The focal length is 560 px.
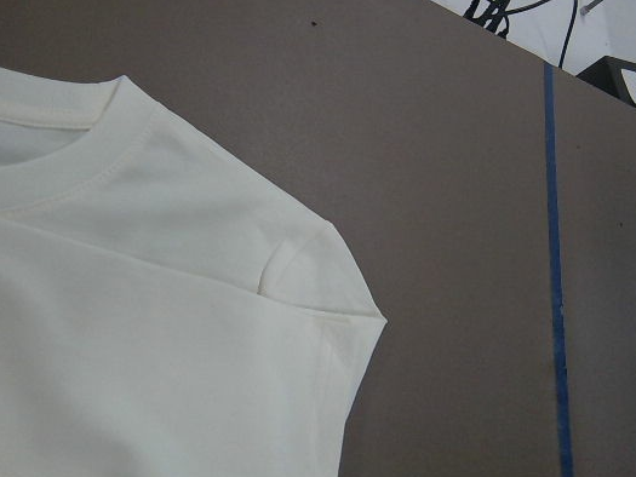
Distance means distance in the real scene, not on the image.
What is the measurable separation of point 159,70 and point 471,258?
22.8 centimetres

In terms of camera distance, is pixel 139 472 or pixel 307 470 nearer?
pixel 139 472

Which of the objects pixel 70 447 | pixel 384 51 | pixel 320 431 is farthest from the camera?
pixel 384 51

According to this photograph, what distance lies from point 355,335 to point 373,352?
0.014 meters

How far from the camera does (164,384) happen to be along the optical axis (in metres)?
0.265

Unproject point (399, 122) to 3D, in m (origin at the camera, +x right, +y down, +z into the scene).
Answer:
(0.056, -0.080, 0.387)

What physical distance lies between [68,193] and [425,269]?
0.210 meters

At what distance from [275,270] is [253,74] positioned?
12.6cm

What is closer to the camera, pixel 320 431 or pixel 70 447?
pixel 70 447

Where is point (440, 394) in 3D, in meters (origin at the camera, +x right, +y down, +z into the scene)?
(0.071, 0.090, 0.329)

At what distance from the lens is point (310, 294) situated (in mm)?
314

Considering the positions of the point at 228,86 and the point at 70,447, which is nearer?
the point at 70,447

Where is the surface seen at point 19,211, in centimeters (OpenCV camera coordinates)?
(-13.8, -1.3, 26.2)

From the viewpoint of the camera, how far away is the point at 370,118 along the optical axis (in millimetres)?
377

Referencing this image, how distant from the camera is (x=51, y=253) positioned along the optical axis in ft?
0.860

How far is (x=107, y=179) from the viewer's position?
0.285 m

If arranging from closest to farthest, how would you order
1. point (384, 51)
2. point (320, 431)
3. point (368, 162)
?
1. point (320, 431)
2. point (368, 162)
3. point (384, 51)

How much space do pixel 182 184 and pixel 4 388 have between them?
126mm

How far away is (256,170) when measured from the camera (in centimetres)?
32.5

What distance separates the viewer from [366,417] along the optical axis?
0.997ft

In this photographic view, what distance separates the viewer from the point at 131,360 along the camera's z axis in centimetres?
26.2

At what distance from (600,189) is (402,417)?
276 mm

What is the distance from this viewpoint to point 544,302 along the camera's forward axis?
0.391 m
